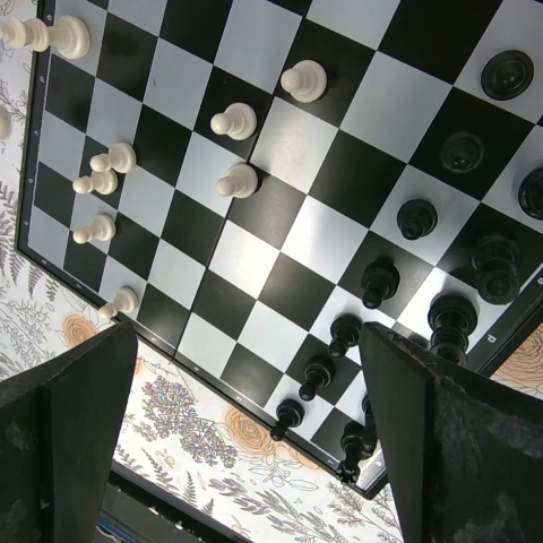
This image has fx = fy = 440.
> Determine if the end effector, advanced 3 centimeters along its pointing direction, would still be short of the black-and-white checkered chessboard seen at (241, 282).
Yes
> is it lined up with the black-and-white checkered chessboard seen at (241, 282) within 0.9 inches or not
No
